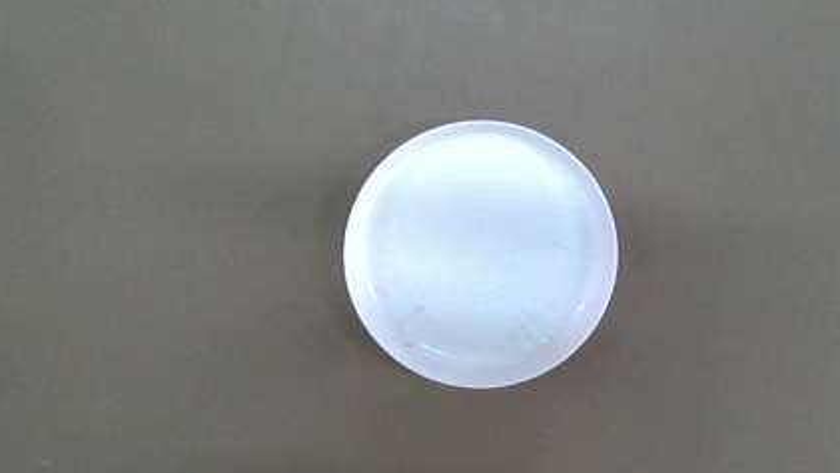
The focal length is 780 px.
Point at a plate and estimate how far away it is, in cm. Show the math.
Position in the image: (479, 236)
Endpoints: (344, 255), (617, 255)
Apparent span = 617 - 344 = 273 px
Real span ≈ 18.5 cm
Depth = focal length · real span / apparent span = 780 · 18.5 / 273 = 52.9 cm
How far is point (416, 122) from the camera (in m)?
0.522
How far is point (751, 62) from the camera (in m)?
0.518
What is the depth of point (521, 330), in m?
0.538
